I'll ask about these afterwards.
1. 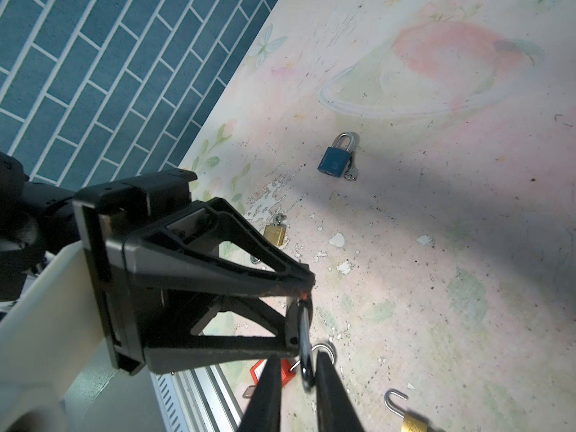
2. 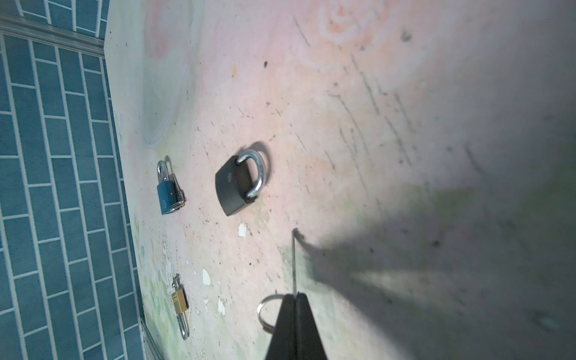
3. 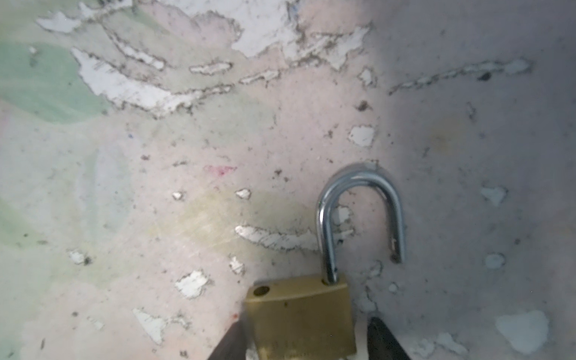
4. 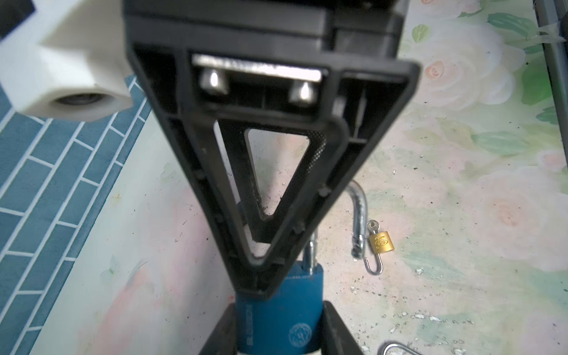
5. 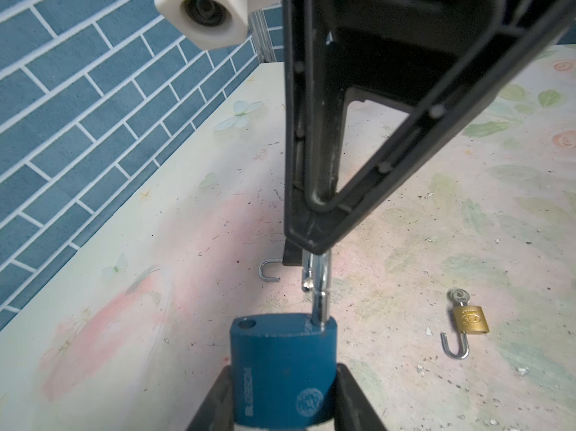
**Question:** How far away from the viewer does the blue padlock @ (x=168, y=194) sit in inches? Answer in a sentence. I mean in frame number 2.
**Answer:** The scene depth at the blue padlock @ (x=168, y=194) is 9.5 inches.

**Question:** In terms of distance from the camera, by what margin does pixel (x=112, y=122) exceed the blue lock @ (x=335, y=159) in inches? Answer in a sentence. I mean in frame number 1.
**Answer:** The distance from the camera to pixel (x=112, y=122) exceeds that to the blue lock @ (x=335, y=159) by 8.8 inches.

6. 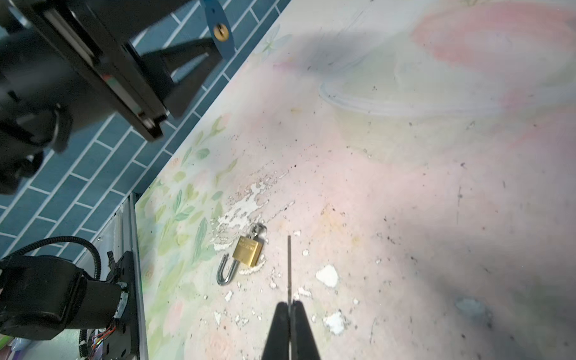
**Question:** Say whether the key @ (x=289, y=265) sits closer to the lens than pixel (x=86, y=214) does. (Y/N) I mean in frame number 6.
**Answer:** Y

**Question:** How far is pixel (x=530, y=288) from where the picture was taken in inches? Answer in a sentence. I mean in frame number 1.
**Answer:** The camera sees pixel (x=530, y=288) at a depth of 7.9 inches.

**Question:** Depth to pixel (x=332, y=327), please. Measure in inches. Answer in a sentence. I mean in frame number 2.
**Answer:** The distance between the lens and pixel (x=332, y=327) is 4.1 inches.

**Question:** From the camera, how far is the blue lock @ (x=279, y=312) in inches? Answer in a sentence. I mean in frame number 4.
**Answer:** The camera is separated from the blue lock @ (x=279, y=312) by 3.0 inches.

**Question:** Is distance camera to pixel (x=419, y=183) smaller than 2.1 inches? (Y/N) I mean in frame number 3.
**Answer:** N

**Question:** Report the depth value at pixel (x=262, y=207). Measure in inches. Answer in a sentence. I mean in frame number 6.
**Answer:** The depth of pixel (x=262, y=207) is 11.1 inches.

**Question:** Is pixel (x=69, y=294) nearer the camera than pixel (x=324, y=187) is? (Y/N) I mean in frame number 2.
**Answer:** N

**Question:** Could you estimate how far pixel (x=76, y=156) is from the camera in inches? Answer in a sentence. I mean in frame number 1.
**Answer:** Pixel (x=76, y=156) lies at roughly 21.9 inches from the camera.

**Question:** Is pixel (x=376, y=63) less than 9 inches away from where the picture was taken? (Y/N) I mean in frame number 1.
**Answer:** N

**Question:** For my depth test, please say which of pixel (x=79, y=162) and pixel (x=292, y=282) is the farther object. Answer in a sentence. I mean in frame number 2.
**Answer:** Of pixel (x=79, y=162) and pixel (x=292, y=282), the camera is farther from pixel (x=79, y=162).

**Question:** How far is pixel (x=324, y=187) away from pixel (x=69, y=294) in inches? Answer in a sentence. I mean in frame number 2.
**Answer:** The actual distance between pixel (x=324, y=187) and pixel (x=69, y=294) is close to 29.6 inches.

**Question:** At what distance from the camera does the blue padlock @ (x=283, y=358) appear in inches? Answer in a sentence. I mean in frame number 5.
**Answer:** From the lens, the blue padlock @ (x=283, y=358) is about 2.6 inches away.

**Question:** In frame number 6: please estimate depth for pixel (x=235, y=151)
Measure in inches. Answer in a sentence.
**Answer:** The distance between the lens and pixel (x=235, y=151) is 15.0 inches.

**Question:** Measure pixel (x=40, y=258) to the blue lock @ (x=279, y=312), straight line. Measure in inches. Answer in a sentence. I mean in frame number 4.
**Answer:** The blue lock @ (x=279, y=312) lies at a distance from pixel (x=40, y=258) of about 22.1 inches.

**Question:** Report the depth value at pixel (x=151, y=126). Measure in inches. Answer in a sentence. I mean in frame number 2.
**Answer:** From the lens, pixel (x=151, y=126) is about 11.8 inches away.

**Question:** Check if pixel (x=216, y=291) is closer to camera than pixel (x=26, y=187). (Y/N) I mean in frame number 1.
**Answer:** Y

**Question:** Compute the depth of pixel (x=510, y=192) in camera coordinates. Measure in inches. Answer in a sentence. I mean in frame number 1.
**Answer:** From the lens, pixel (x=510, y=192) is about 9.1 inches away.

